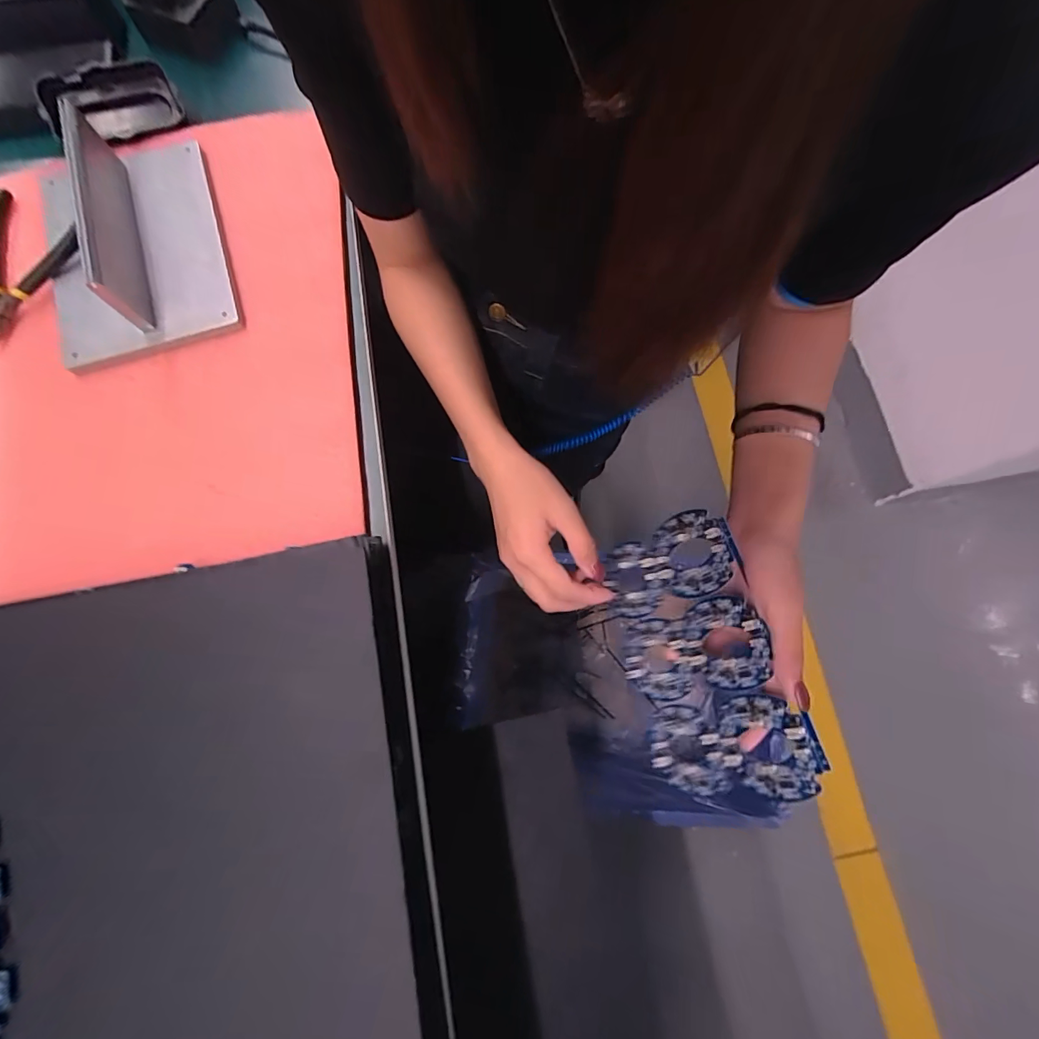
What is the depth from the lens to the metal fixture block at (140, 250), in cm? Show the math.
Opposite edges: (66, 99), (127, 358)
Physical size parallel to the image plane ≈ 21.8 cm
Size in pixels = sqrt((127 - 66)^2 + (358 - 99)^2) = 266 px
Focal length ≈ 450 px
Depth = focal length * physical size / size in pixels = 450 * 21.8 / 266 = 36.9 cm
